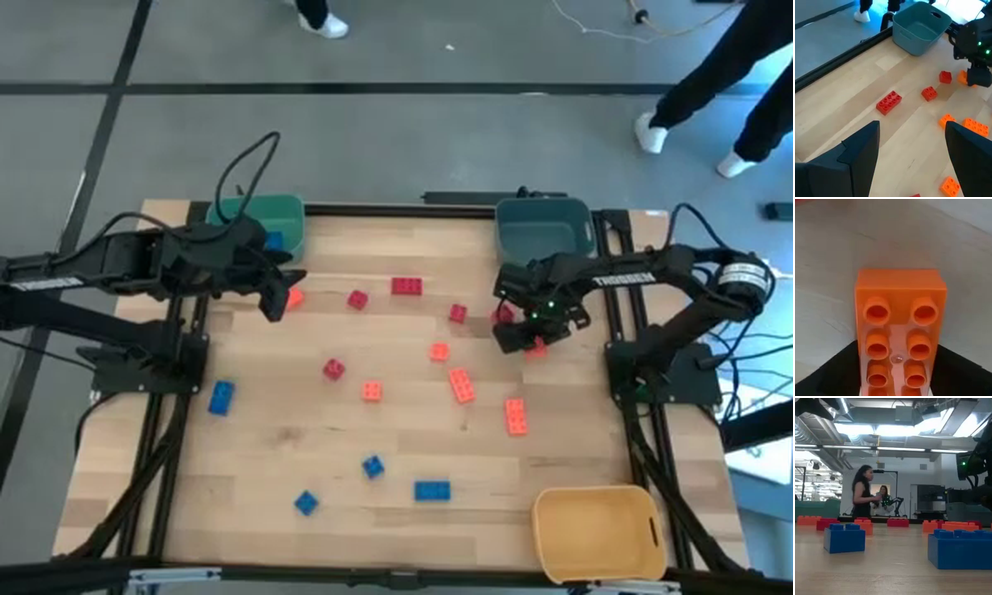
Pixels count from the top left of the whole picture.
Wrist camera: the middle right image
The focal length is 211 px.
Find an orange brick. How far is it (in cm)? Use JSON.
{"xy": [899, 335], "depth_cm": 8.2}
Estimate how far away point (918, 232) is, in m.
0.077
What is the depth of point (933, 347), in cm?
8.5
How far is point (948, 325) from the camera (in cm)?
9.8
